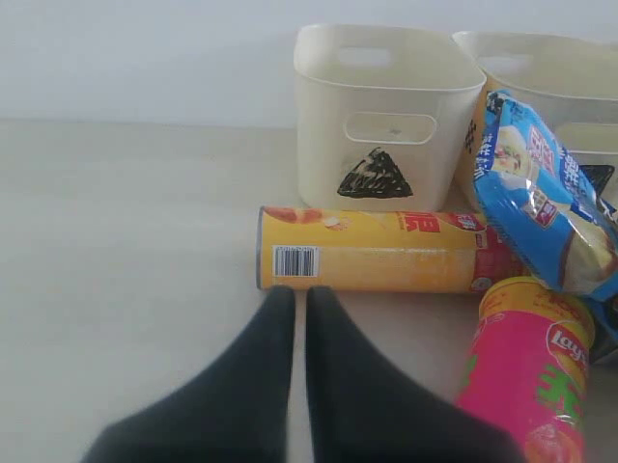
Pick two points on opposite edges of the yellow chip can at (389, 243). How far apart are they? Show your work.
Actual span ≈ 5.7 cm
Opposite edges: (388, 291), (390, 212)
Span in the image = √((390 − 388)² + (291 − 212)²) = 79 px
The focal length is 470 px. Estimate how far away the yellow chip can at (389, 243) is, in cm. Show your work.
Depth = focal length × actual span / span in the image = 470 × 5.7 / 79 = 33.9 cm
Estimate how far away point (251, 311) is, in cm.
37.0
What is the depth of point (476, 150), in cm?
49.4
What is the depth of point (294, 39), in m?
0.610
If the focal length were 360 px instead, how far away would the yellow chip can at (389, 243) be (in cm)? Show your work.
Depth = focal length × actual span / span in the image = 360 × 5.7 / 79 = 26.0 cm
